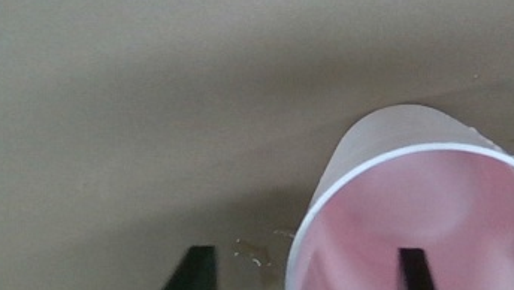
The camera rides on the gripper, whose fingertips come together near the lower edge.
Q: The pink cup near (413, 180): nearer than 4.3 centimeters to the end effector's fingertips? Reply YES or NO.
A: NO.
